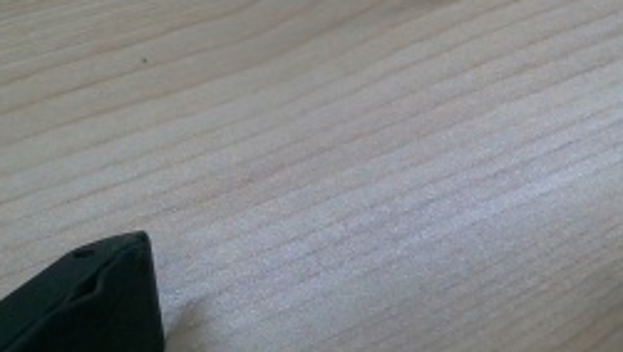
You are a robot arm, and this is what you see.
1. Camera-to-pixel (418, 328) range?
A: 9.6 cm
B: 2.4 cm
C: 19.4 cm
D: 4.8 cm
A
2. how far away is pixel (582, 43) from the camera in this shot
A: 7.9 cm
B: 12.7 cm
B
3. Which is the more distant of pixel (309, 38) and pixel (209, 276)?
A: pixel (309, 38)
B: pixel (209, 276)
A
4. What's the camera depth reading for pixel (242, 179)?
A: 19.7 cm
B: 33.4 cm
C: 11.6 cm
C
5. Please estimate how far pixel (199, 38) lies from pixel (448, 16).
A: 6.2 cm
B: 29.3 cm
C: 13.4 cm
A
6. What is the distance between the camera and pixel (199, 38)?
A: 19.4 cm
B: 13.8 cm
C: 27.3 cm
B
